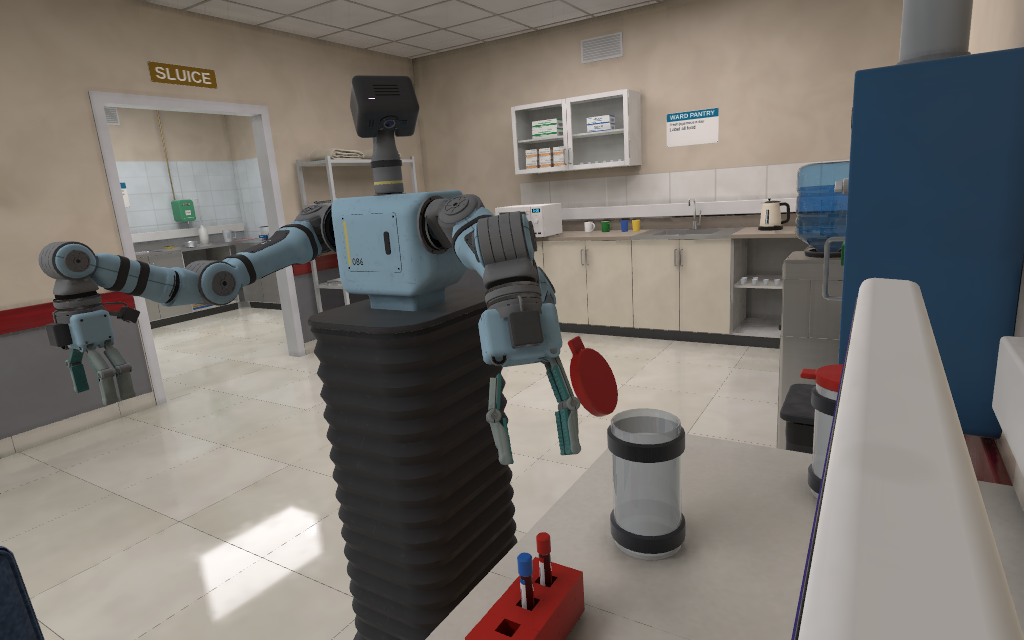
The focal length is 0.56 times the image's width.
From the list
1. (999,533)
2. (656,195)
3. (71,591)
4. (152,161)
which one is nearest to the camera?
(999,533)

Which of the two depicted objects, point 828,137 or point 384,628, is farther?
point 828,137

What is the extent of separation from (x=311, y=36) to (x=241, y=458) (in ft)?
12.531

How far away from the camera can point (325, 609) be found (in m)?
2.012

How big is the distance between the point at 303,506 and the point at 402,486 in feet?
5.742

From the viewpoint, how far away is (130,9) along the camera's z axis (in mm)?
3957

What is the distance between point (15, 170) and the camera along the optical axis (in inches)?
137.12

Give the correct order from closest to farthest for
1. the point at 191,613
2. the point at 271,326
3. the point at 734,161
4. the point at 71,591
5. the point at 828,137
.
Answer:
the point at 191,613, the point at 71,591, the point at 828,137, the point at 734,161, the point at 271,326

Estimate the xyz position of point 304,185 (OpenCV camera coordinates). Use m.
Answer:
(-1.863, -1.207, 5.238)

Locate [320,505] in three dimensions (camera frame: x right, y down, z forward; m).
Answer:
(-0.886, 0.858, 2.698)

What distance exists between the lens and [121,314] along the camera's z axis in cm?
100.7

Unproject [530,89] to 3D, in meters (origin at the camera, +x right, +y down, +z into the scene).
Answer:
(0.180, -2.244, 5.680)

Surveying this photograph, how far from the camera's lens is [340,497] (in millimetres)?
1311

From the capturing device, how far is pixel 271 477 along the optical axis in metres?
3.008

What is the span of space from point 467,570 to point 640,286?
3.900 meters

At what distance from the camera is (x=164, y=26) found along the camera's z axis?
4149mm

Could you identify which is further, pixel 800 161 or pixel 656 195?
pixel 656 195

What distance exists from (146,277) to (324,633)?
1406 mm

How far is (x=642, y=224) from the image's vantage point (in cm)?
538.6

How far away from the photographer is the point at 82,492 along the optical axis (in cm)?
299.2

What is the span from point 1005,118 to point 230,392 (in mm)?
4642

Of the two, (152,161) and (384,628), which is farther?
(152,161)

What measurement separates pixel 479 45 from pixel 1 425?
16.252 feet
